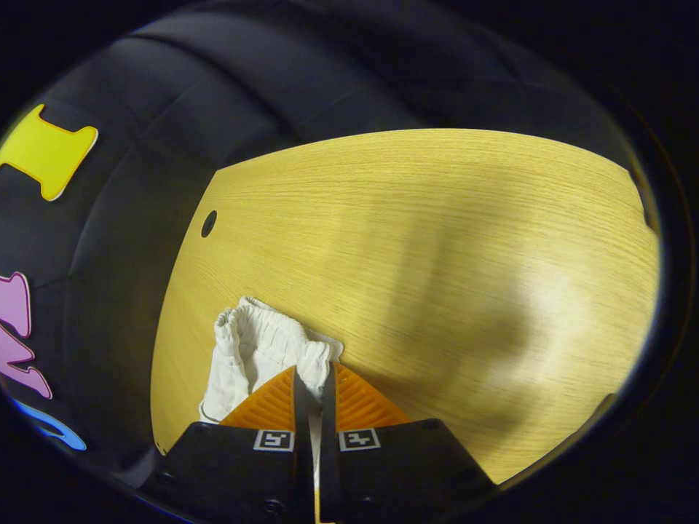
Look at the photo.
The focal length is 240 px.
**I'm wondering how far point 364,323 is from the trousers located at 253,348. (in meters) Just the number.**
0.093

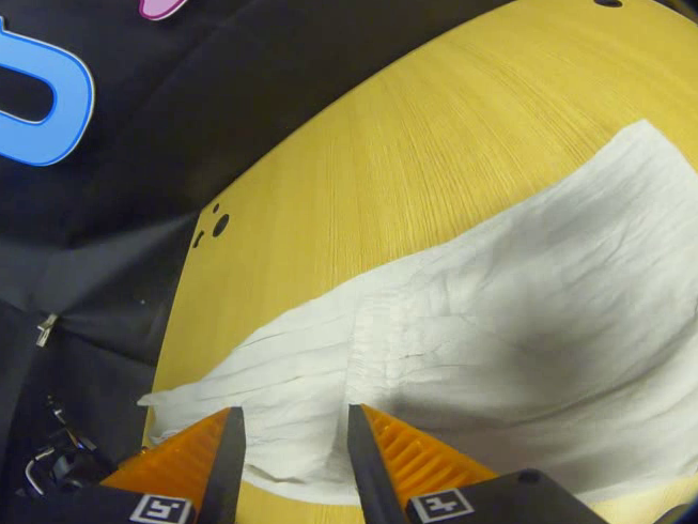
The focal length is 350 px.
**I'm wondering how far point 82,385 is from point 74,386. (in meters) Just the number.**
0.036

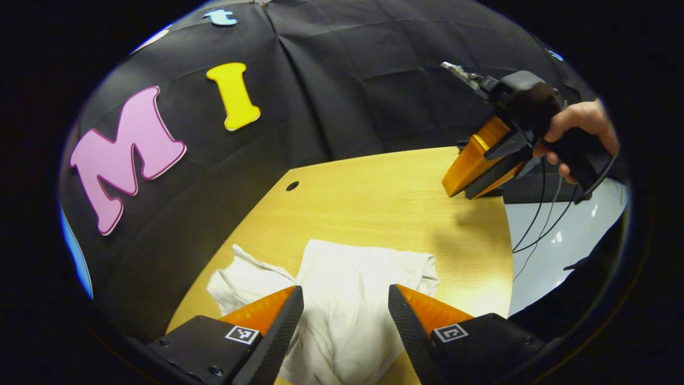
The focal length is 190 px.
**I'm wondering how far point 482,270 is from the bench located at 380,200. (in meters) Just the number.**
0.269

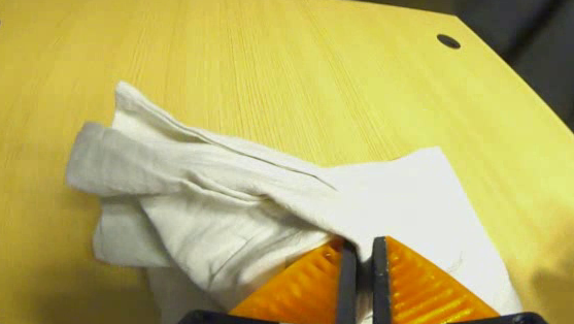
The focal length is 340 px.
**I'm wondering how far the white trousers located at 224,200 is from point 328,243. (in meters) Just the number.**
0.058

